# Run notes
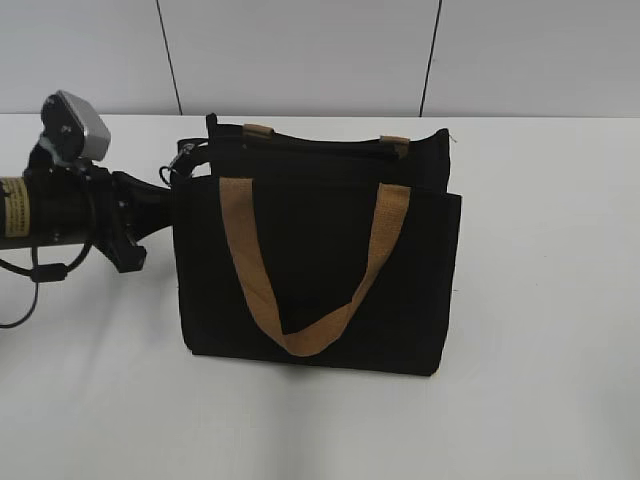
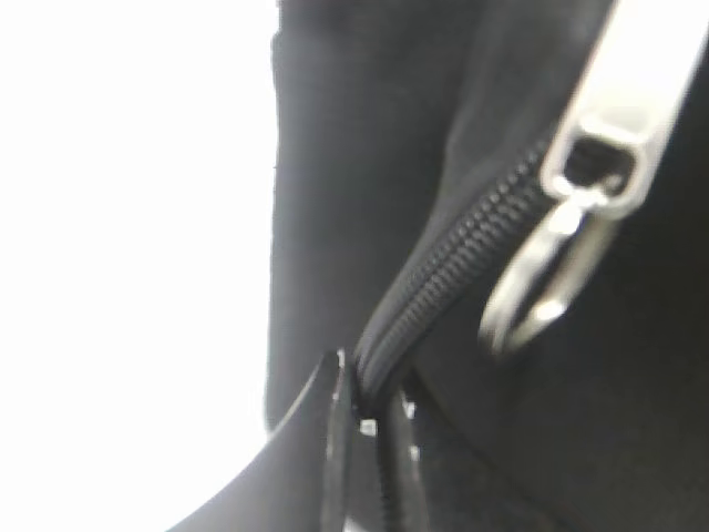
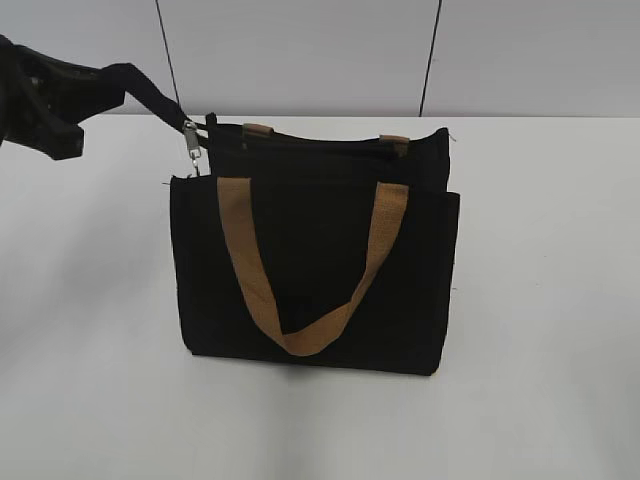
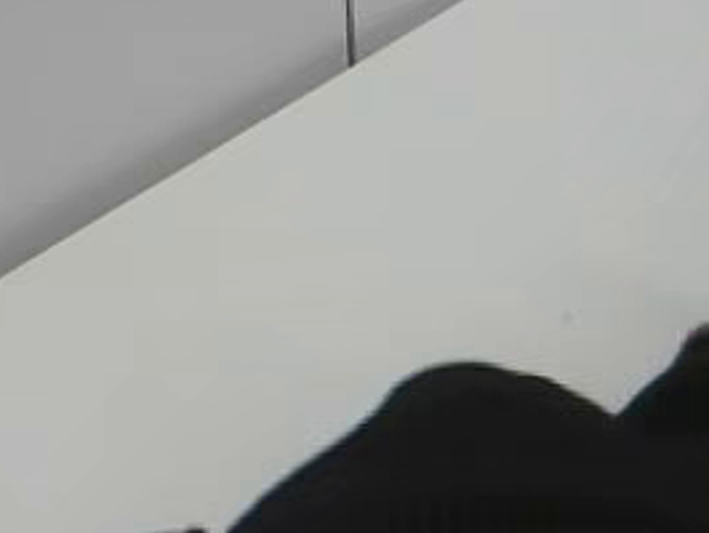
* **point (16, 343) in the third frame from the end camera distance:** 7.9 inches.
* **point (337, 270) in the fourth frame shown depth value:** 17.3 inches.
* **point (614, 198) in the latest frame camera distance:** 18.3 inches.
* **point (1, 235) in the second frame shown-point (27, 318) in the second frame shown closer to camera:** Point (27, 318) in the second frame shown.
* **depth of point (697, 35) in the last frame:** 21.5 inches.
